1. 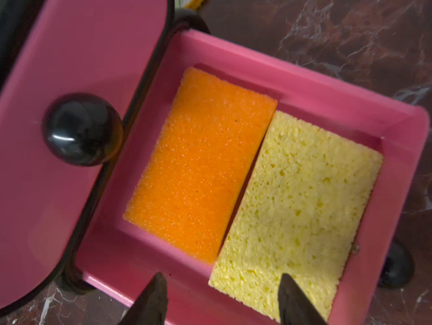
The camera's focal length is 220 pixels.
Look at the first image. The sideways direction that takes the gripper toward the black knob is left.
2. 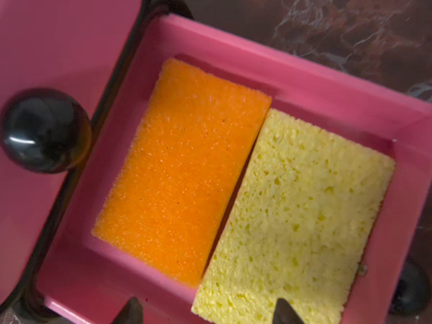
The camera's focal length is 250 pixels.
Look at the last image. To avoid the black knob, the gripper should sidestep right.
